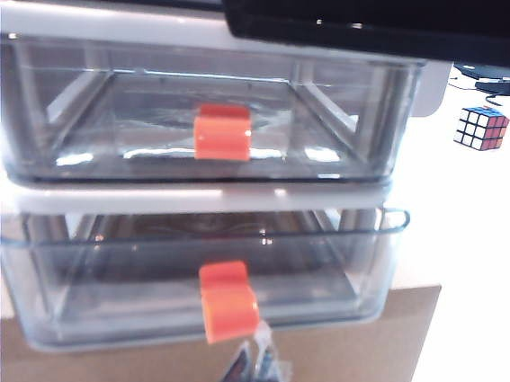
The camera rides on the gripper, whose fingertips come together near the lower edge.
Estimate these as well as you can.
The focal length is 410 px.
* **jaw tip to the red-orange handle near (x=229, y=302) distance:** 0.063 m.
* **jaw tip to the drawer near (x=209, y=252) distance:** 0.072 m.
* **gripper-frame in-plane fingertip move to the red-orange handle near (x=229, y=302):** 0.016 m left, 0.029 m down.
